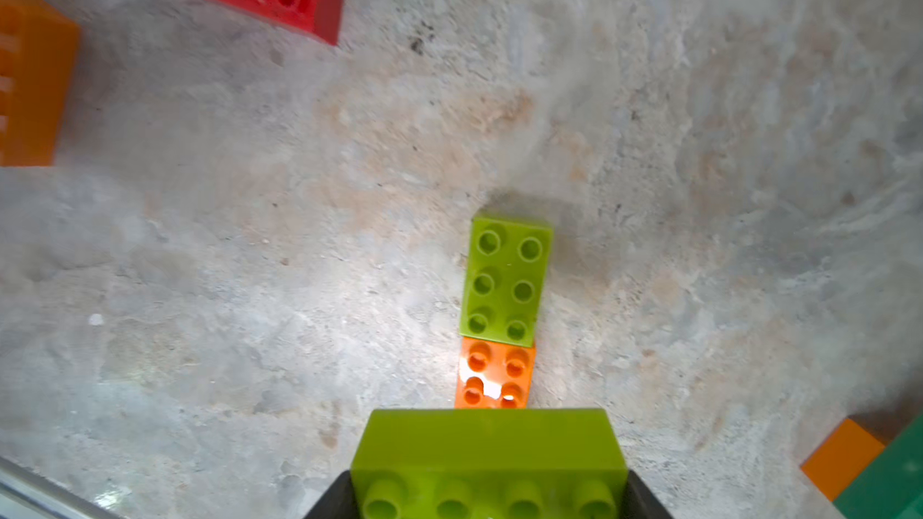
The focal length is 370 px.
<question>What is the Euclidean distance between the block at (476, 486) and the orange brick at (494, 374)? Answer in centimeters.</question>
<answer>Looks like 7.9 centimeters.</answer>
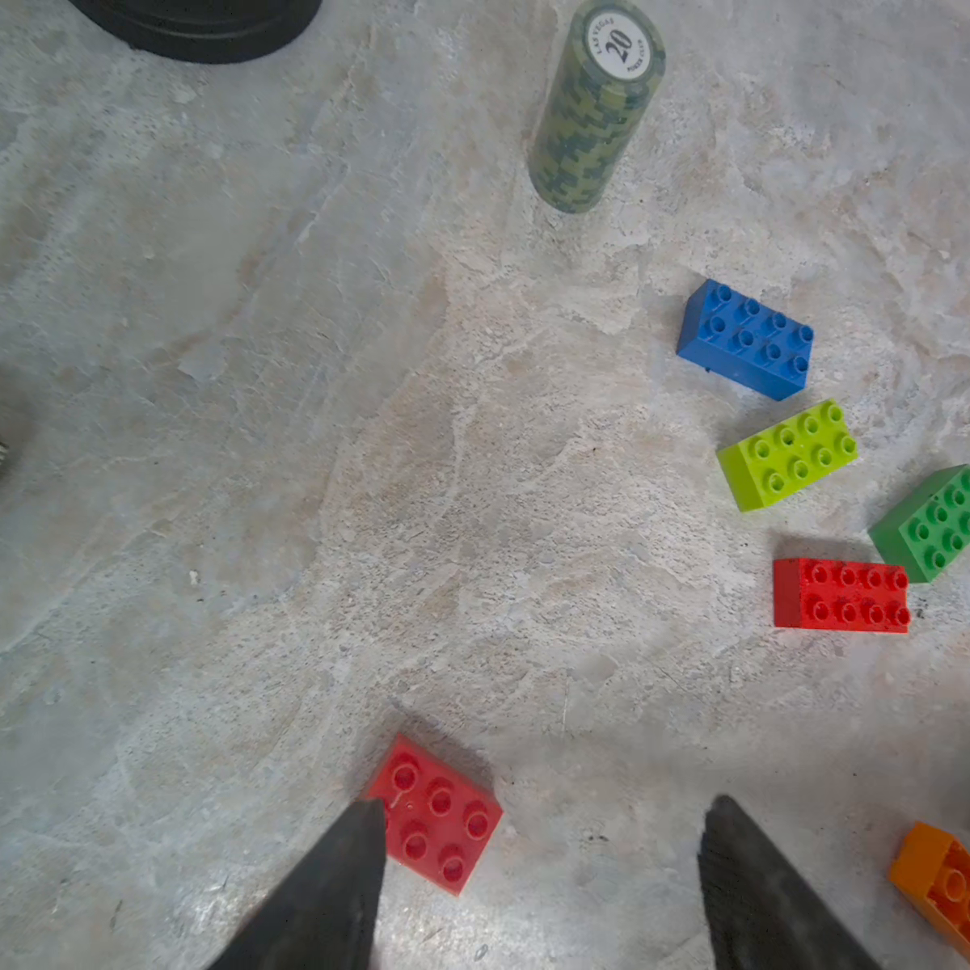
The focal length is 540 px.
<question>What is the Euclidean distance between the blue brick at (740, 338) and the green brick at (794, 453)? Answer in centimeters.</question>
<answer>Looks like 5.8 centimeters.</answer>
